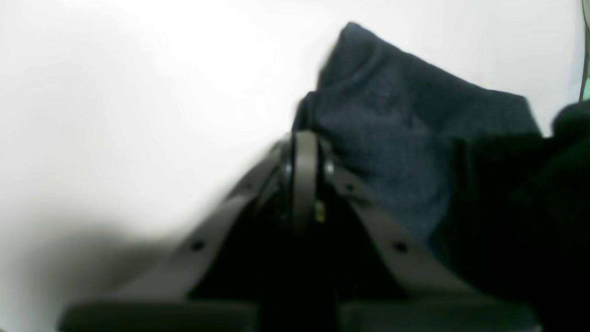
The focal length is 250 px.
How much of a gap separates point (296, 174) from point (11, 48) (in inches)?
3.94

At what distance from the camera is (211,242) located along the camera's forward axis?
0.213 ft

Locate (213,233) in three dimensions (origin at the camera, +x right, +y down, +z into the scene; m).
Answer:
(-0.023, 0.017, 0.068)

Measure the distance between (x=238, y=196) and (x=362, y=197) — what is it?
42 mm

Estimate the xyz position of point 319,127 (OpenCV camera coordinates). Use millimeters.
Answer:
(9, -20, 123)

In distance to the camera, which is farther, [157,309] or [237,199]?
[237,199]

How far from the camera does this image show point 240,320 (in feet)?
0.12

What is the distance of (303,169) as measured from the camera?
0.324ft

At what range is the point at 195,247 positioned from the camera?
64mm

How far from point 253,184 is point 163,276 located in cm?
4.2

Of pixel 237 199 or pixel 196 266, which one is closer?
pixel 196 266

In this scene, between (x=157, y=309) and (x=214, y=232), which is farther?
(x=214, y=232)

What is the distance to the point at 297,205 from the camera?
0.10 meters

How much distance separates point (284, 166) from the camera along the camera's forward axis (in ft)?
0.32

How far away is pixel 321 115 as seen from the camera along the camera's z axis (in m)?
0.12

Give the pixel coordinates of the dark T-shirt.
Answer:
(392, 129)

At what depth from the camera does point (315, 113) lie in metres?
0.12
